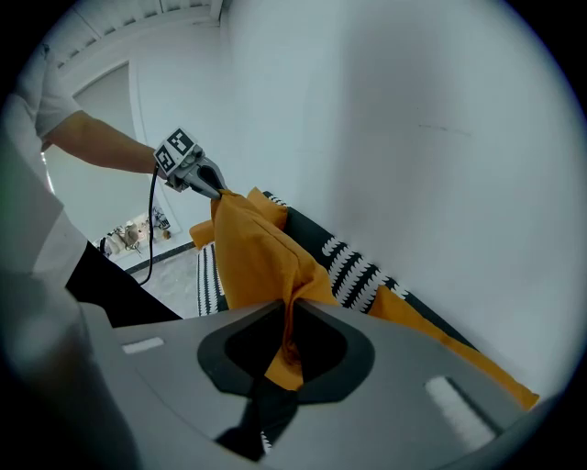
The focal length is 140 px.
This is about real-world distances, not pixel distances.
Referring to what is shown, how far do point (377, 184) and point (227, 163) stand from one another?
5.210 feet

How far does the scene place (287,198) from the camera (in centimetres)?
75.3

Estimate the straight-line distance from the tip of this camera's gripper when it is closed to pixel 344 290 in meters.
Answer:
0.372

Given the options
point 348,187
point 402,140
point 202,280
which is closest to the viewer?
point 402,140

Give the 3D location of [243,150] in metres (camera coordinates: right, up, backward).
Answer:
(-0.489, 0.820, -1.181)

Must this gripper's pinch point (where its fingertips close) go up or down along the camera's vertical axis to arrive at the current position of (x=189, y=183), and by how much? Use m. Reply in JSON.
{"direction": "up", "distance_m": 0.175}

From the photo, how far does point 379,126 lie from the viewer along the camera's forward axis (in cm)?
24.3

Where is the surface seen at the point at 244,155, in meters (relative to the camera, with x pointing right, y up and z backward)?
(-0.483, 0.772, -1.206)

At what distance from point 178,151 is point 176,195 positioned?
5.117 ft

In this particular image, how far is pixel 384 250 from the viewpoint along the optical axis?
0.350 metres

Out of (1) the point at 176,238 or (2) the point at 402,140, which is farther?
(1) the point at 176,238

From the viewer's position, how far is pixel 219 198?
31.8 centimetres

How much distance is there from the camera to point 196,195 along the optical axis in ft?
4.577

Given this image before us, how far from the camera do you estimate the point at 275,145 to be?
688 millimetres

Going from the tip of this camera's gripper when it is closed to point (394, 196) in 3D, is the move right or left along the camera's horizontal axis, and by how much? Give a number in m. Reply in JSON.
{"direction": "right", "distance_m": 0.250}

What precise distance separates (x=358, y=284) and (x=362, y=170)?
1.080 feet

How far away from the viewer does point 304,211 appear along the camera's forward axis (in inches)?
25.73

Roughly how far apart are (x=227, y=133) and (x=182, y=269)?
1682 millimetres

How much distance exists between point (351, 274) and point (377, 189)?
259mm

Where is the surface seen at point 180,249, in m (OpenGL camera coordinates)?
(-1.545, -0.207, -1.562)

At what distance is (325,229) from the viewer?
1.806 ft

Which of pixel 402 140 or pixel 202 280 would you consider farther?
pixel 202 280

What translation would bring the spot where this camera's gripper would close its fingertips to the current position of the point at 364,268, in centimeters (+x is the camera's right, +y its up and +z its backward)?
(22.1, -5.1, -27.5)

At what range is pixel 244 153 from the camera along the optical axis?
1187mm

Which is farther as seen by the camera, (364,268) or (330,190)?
(330,190)

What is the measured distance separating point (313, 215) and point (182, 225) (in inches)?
68.29

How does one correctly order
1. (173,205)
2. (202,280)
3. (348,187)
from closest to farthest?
(348,187), (202,280), (173,205)
